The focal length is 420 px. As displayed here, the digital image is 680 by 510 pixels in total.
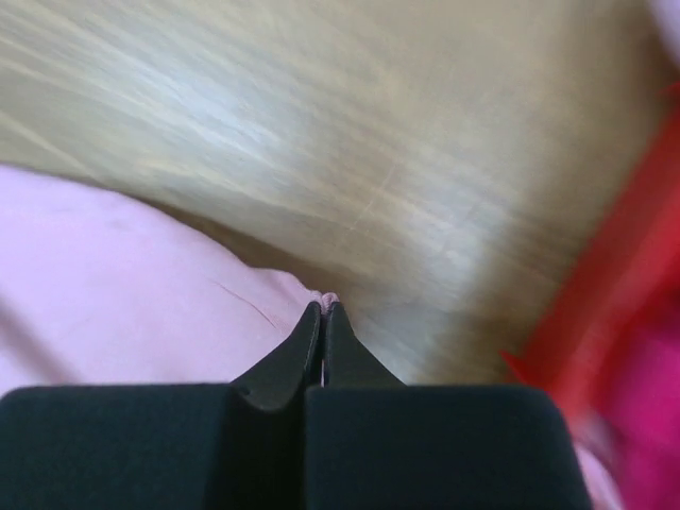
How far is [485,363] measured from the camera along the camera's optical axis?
228 mm

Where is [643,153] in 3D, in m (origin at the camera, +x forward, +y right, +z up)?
(0.206, 0.150, 0.052)

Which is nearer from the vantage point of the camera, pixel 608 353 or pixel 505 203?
pixel 608 353

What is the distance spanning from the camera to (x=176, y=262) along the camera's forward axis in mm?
223

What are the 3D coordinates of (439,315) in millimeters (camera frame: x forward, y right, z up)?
(226, 52, -31)

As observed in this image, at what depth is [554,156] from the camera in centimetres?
20.9

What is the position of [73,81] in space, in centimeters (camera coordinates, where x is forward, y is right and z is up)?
(21.7, -14.2, 9.3)

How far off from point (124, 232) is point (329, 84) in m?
0.13

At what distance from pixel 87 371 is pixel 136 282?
62 millimetres

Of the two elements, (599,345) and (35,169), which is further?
(35,169)

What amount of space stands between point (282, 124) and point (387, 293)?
10.4cm

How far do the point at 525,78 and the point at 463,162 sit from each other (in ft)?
0.16

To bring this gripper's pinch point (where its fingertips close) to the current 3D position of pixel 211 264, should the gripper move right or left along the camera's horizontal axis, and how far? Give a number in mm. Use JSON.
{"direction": "left", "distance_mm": 64}

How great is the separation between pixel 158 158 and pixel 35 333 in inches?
4.85

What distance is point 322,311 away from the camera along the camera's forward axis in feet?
0.50

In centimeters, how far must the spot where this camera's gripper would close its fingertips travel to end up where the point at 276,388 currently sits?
7.3

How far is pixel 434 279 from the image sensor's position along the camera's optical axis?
0.730 ft

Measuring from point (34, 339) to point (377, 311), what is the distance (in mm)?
195

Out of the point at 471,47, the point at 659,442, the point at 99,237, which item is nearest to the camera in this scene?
the point at 659,442

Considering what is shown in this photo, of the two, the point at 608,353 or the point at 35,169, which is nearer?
the point at 608,353

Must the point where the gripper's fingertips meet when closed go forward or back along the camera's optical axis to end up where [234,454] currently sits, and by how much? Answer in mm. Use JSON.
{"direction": "back", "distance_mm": 108}

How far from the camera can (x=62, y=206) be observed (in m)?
0.22

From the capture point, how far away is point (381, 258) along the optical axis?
0.22 metres

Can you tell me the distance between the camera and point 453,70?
0.20 meters

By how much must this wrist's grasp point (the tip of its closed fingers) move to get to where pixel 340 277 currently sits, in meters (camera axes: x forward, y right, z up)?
(0.076, 0.005, 0.009)

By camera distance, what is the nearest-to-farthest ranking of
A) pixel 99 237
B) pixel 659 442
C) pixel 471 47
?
pixel 659 442, pixel 471 47, pixel 99 237

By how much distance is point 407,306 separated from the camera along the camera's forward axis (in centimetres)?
22.6
